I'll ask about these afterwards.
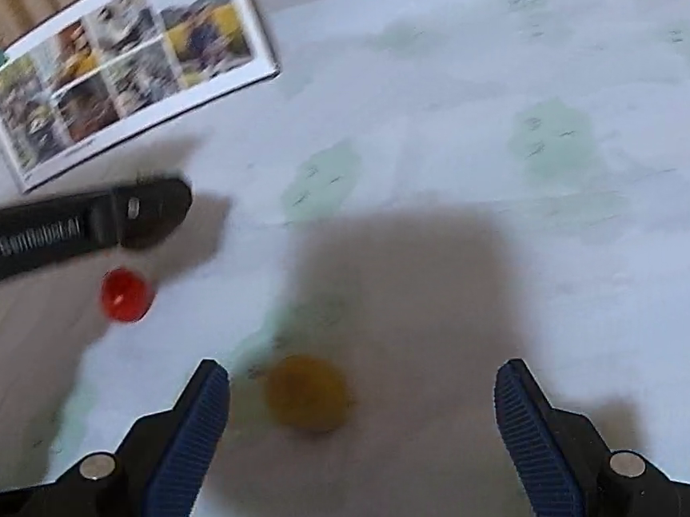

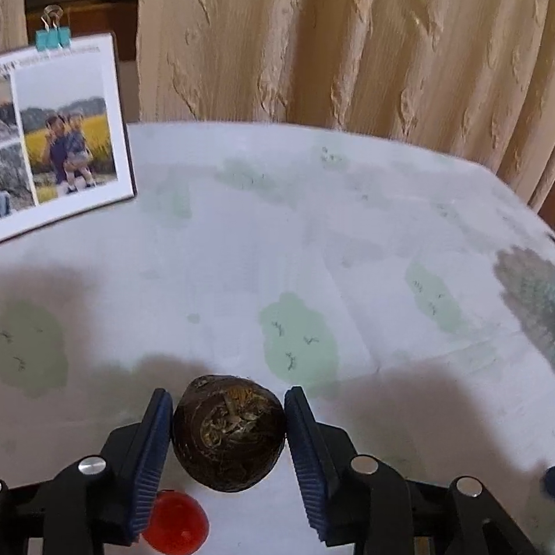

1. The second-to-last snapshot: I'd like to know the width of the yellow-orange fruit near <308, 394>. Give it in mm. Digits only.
33
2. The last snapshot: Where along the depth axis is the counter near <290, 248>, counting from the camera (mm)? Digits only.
256
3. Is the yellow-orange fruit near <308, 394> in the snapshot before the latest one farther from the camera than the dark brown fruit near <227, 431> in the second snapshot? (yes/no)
Yes
